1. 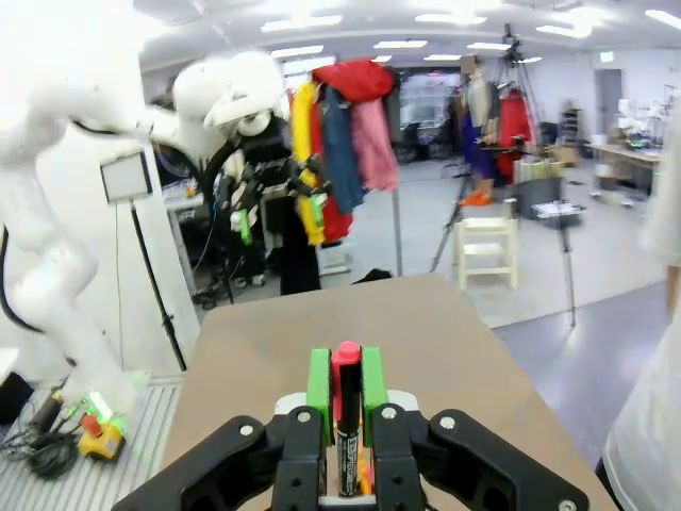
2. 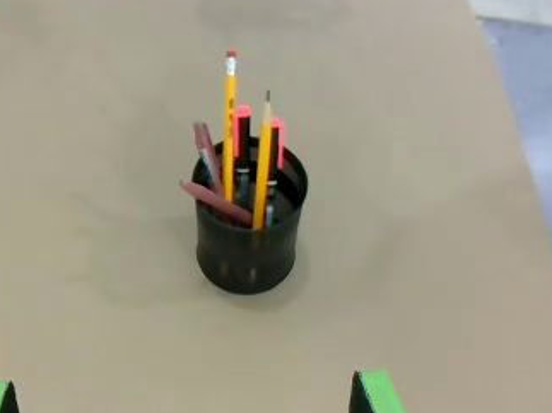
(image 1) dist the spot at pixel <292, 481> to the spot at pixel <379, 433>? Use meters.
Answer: 0.028 m.
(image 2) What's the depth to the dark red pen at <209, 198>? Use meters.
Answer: 0.427 m.
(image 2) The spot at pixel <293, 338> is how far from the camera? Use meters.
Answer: 0.477 m.
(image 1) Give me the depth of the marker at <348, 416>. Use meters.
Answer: 0.135 m.
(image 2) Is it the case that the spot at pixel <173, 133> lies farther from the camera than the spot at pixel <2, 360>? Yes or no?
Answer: Yes.
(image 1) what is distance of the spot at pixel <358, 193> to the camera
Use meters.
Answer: 1.983 m.
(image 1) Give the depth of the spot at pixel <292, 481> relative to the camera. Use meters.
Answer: 0.081 m.
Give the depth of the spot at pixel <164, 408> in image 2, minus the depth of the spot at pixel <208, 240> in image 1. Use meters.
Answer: -3.202 m.
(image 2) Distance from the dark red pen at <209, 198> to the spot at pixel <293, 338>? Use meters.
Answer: 0.133 m.
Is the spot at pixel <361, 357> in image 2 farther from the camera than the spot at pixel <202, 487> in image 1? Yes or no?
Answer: Yes.
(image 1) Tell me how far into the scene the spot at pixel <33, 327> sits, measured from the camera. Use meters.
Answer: 0.604 m.
